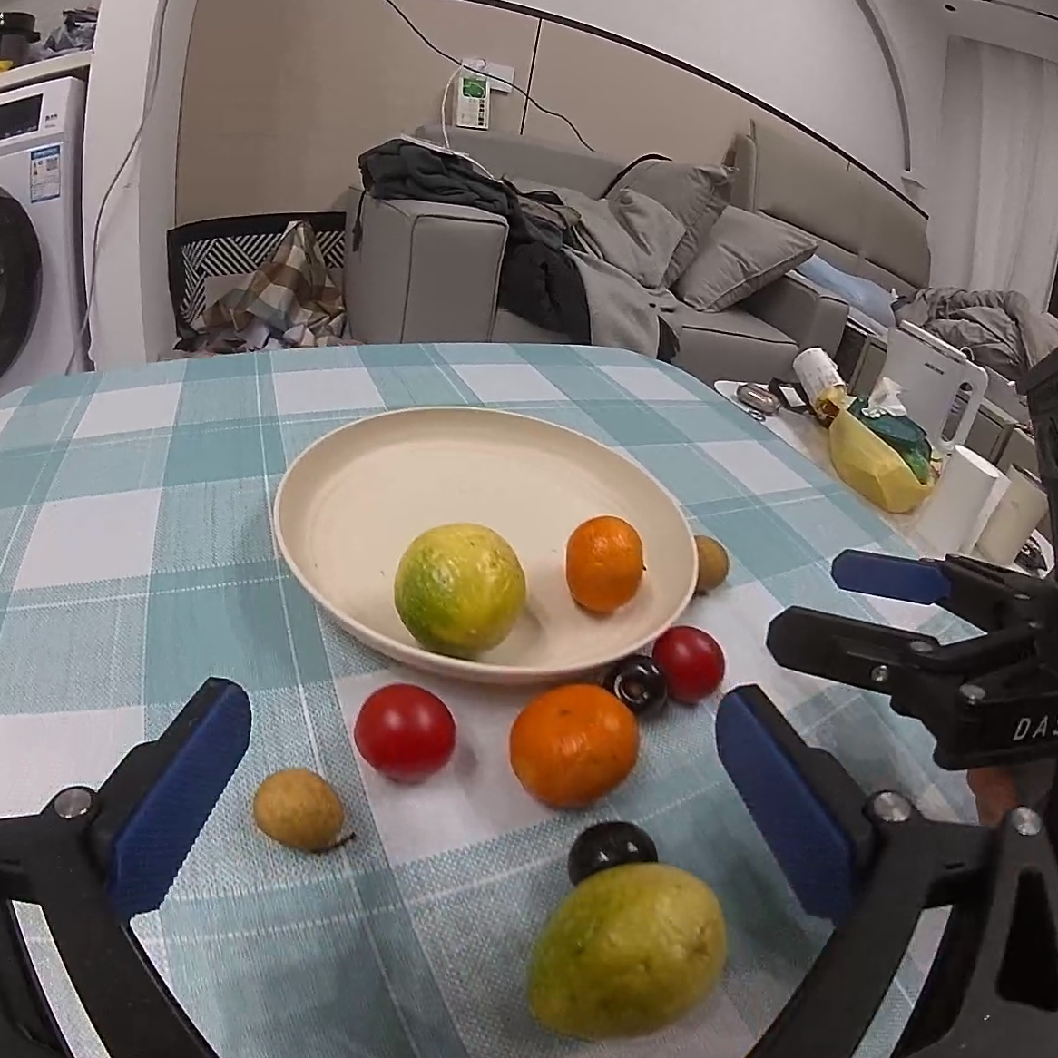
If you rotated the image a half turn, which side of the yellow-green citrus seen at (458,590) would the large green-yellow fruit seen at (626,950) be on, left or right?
Left.
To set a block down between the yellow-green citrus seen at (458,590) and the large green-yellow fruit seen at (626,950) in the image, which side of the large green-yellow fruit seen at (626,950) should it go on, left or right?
Left.
